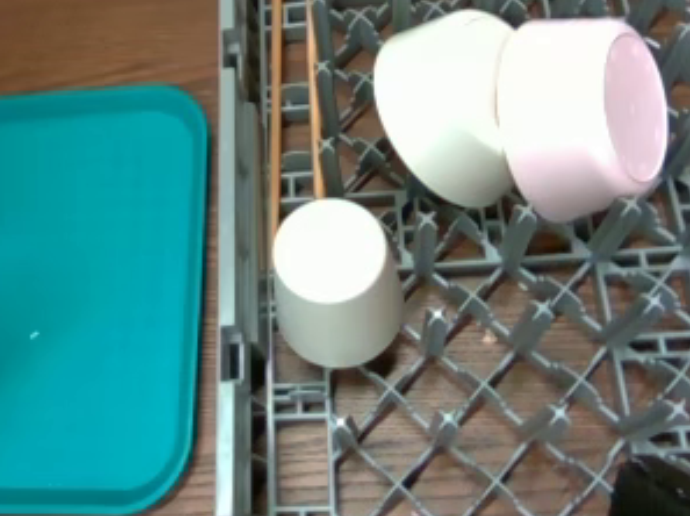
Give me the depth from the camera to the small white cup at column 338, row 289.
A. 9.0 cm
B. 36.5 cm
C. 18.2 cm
B
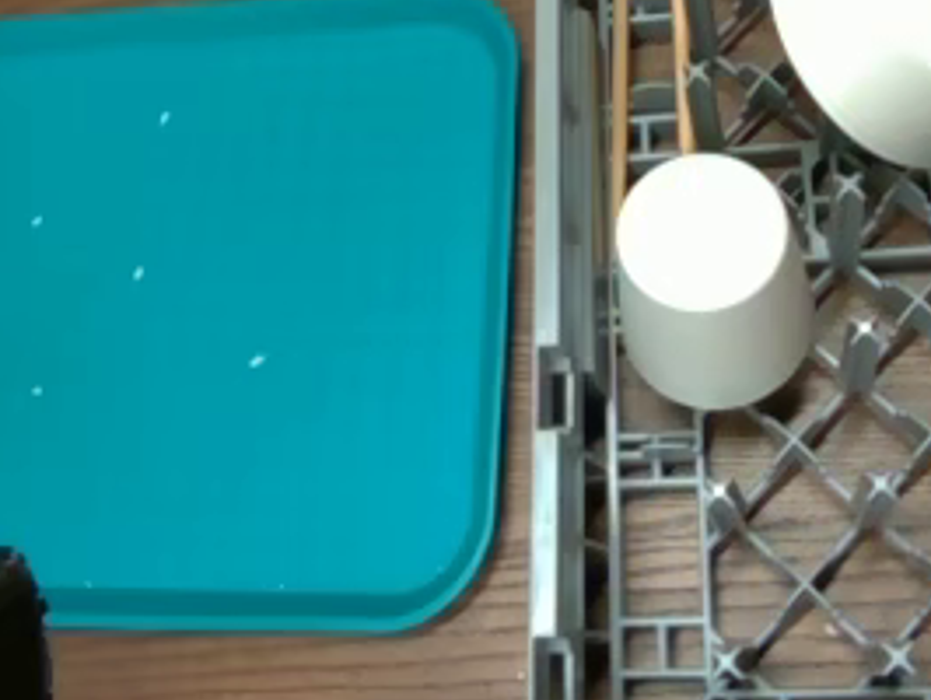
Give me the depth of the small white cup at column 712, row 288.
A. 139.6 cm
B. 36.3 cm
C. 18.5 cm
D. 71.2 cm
B
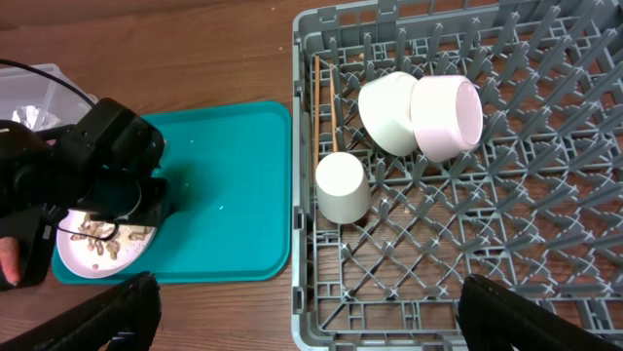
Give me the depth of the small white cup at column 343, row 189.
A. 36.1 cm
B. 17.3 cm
A
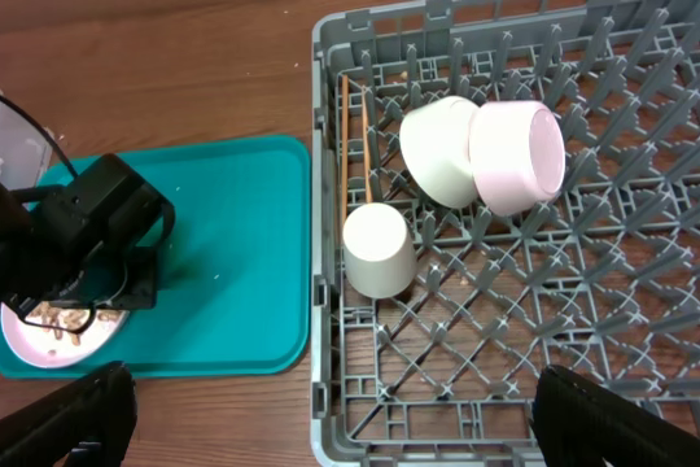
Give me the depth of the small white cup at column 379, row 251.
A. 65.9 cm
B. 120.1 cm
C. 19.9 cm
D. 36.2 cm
D
